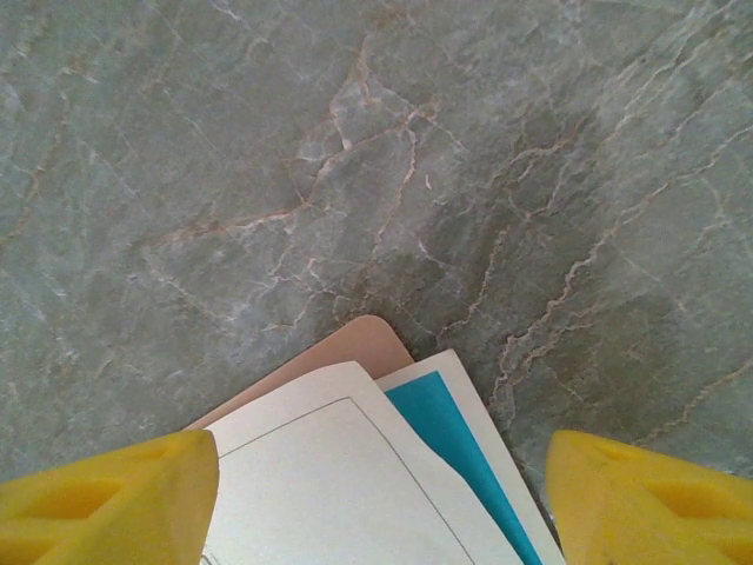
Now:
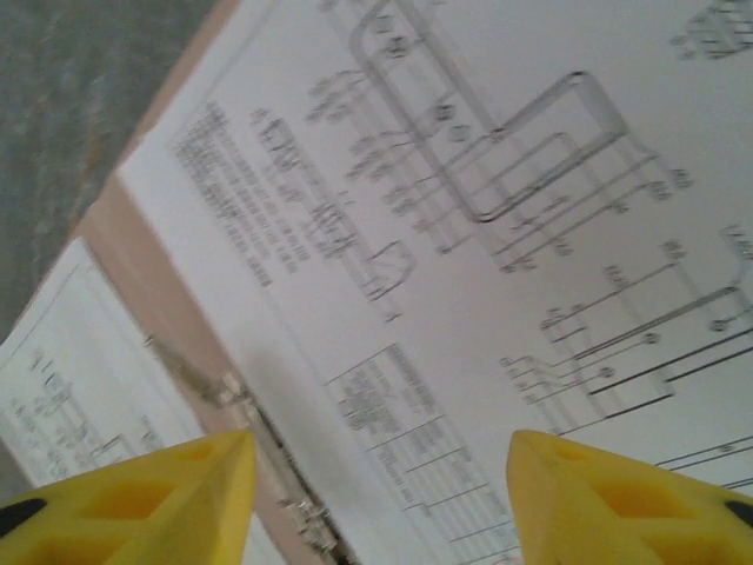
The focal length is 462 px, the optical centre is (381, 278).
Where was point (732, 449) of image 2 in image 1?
out of view
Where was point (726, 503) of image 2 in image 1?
on the gripper
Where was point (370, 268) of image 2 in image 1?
out of view
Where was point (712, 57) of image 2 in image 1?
out of view
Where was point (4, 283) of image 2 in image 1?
out of view
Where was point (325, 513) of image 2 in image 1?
out of view
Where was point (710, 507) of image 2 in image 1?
on the gripper
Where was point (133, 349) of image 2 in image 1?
out of view
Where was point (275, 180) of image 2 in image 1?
out of view
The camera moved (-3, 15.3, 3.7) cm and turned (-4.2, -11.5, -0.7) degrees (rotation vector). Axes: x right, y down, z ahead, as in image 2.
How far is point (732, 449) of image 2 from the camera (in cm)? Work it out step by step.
Same point in image 1: out of view, so can't triangulate
Estimated depth ≈ 11.3 cm
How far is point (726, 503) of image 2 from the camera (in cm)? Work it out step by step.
Same point in image 1: it moves with the camera, so can't triangulate
Estimated depth ≈ 6.3 cm
